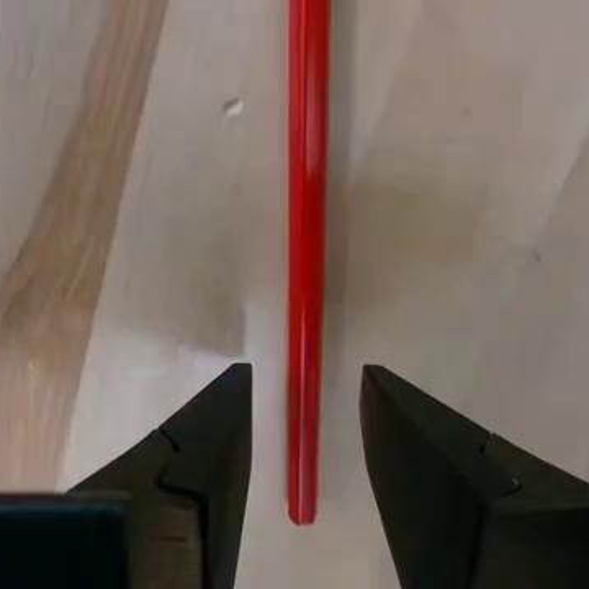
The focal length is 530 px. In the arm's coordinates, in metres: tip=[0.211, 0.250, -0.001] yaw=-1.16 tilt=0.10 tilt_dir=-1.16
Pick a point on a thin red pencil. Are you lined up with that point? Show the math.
Thin red pencil: at (313, 48)
Going straight down, the gripper lands at: (310, 375)
Offset right in the picture ~ -0.003 m
Offset up in the picture ~ 0.064 m
Picture right, in the arm's axes = (cos(yaw), sin(yaw)) = (cos(-1.16), sin(-1.16)) = (0.399, -0.917)
Picture up, in the arm's axes = (-sin(yaw), cos(yaw)) = (0.917, 0.399)
Move = offset right * picture right + offset up * picture up = -0.003 * (0.399, -0.917) + 0.064 * (0.917, 0.399) = (0.057, 0.028) m
Target = tip + move = (0.211, 0.250) + (0.057, 0.028) = (0.268, 0.278) m
Length of the move = sqrt(0.057**2 + 0.028**2) = 0.064 m
Lined up (within 0.02 m)? 0.064 >= 0.02, so no
